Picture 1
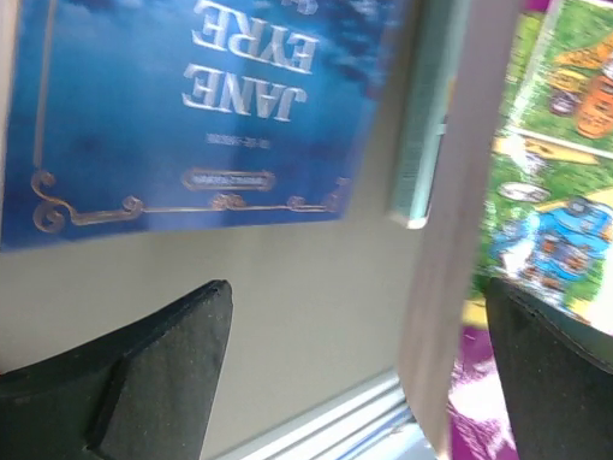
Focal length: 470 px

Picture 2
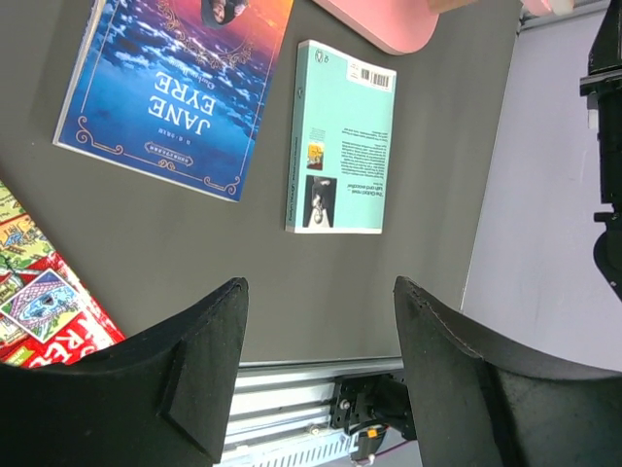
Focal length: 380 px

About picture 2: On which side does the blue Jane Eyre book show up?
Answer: left
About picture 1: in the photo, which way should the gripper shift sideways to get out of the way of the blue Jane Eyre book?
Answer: right
